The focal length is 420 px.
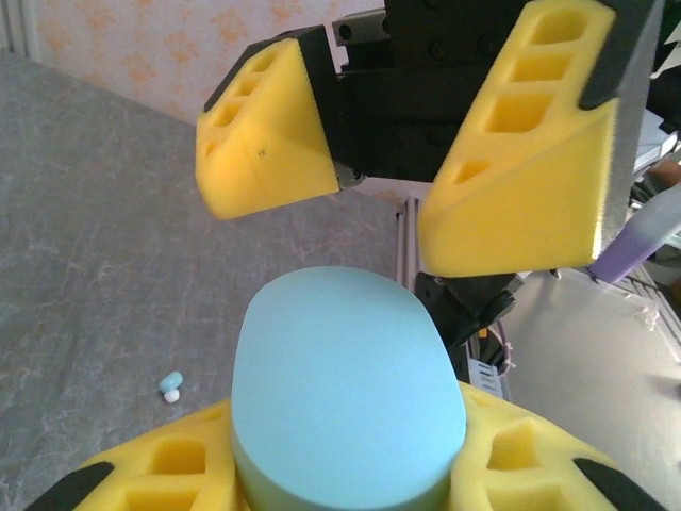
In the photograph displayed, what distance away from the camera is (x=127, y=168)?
0.570 m

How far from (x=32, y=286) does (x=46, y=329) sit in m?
0.054

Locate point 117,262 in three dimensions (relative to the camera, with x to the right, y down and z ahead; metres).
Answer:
(-0.240, 0.006, 0.458)

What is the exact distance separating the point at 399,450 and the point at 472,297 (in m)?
0.428

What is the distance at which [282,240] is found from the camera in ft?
1.902

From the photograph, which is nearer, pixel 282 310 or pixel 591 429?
pixel 282 310

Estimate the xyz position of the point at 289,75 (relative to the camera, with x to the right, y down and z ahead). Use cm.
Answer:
(-1.5, -5.9, 13.6)

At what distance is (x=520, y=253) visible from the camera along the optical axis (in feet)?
0.268

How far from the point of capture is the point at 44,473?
1.000 feet

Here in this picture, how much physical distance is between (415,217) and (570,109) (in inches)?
26.96

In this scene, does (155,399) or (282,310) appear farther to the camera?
(155,399)

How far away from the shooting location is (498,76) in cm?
8.5

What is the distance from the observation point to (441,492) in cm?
6.1

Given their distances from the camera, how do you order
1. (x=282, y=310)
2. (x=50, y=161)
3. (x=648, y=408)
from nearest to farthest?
1. (x=282, y=310)
2. (x=50, y=161)
3. (x=648, y=408)

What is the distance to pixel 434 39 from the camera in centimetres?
13.3

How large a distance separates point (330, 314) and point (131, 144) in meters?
0.632

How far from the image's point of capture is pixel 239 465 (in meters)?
0.063
